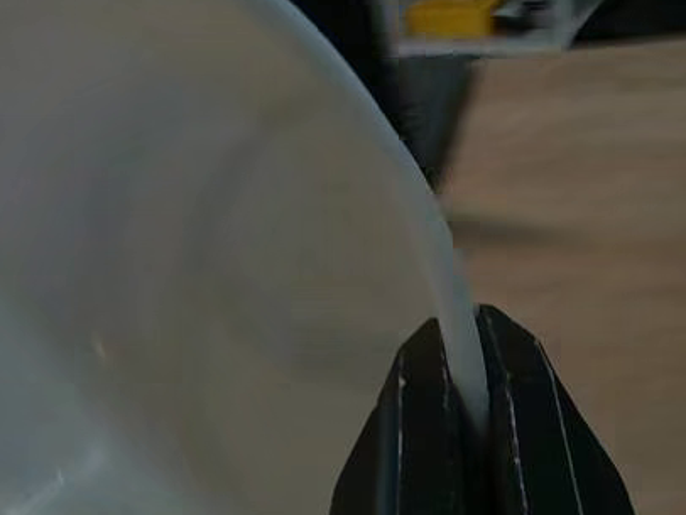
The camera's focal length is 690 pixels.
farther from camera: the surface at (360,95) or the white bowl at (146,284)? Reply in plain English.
Depth comparison of the surface at (360,95) and the white bowl at (146,284): the farther is the white bowl at (146,284).
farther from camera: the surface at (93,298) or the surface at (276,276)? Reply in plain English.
Depth comparison of the surface at (93,298) and the surface at (276,276): the farther is the surface at (93,298).
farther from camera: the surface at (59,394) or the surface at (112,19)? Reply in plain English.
Depth comparison of the surface at (59,394) and the surface at (112,19): the farther is the surface at (59,394).
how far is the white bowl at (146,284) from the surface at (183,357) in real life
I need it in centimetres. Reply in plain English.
Straight-line distance, the surface at (183,357) to the white bowl at (146,284): 1.7 centimetres.
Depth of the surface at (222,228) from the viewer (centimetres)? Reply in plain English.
The depth of the surface at (222,228) is 13.8 centimetres.
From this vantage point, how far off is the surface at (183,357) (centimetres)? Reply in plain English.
The surface at (183,357) appears at a camera distance of 15.5 centimetres.
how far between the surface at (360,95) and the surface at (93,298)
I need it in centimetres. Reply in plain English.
Between the surface at (360,95) and the surface at (93,298), the distance is 10.5 centimetres.
